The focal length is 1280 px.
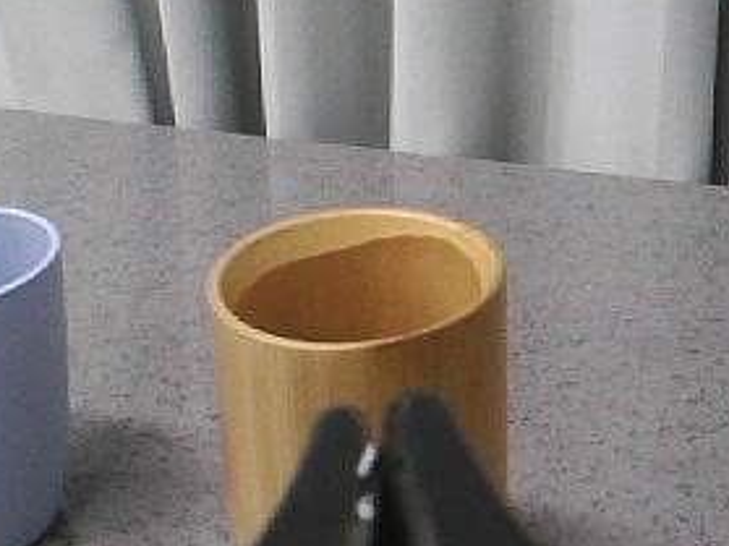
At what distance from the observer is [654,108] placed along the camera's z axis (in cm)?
69.6

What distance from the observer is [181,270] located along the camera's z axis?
63.7 centimetres

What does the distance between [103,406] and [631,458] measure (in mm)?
211

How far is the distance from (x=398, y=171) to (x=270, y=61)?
115mm

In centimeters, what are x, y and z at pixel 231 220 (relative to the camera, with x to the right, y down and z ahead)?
(-7.1, -2.8, 68.6)

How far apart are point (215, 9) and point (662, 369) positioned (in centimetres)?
39.3

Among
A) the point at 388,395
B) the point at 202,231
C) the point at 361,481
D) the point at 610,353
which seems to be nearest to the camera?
the point at 361,481

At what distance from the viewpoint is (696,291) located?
596 mm

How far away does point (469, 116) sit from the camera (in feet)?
2.480

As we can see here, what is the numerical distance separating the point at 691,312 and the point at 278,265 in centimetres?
26.6

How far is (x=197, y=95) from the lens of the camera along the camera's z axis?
31.95 inches

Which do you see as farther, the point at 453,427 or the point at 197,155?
the point at 197,155

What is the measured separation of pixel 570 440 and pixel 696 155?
0.268 meters

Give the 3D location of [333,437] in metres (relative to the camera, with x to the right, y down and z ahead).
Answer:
(-0.003, 0.013, 0.106)

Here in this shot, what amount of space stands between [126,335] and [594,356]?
0.206m

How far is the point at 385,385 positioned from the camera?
31.8 cm

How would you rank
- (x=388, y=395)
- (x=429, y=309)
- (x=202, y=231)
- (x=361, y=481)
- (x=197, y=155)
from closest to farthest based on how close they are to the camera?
1. (x=361, y=481)
2. (x=388, y=395)
3. (x=429, y=309)
4. (x=202, y=231)
5. (x=197, y=155)

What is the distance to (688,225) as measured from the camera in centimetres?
65.6

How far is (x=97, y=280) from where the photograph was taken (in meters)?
0.632

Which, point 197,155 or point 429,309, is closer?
point 429,309

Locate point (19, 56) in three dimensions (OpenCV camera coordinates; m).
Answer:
(-0.225, -0.142, 0.834)

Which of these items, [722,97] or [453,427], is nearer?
[453,427]

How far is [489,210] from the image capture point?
2.241ft
